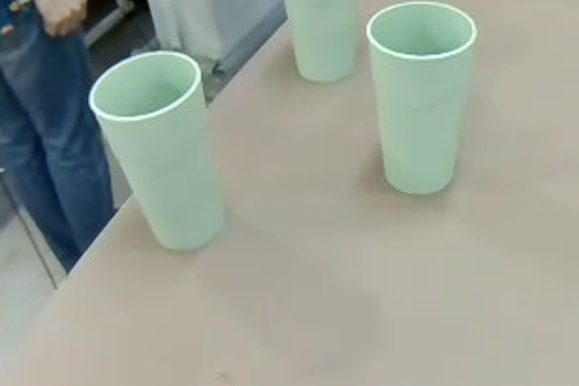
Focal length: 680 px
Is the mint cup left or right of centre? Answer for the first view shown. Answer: right
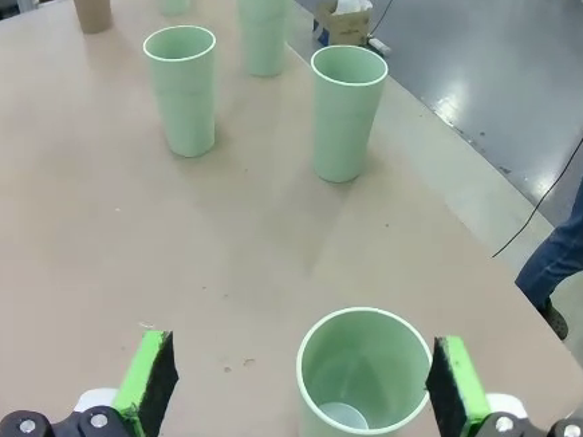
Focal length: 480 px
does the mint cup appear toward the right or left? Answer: left
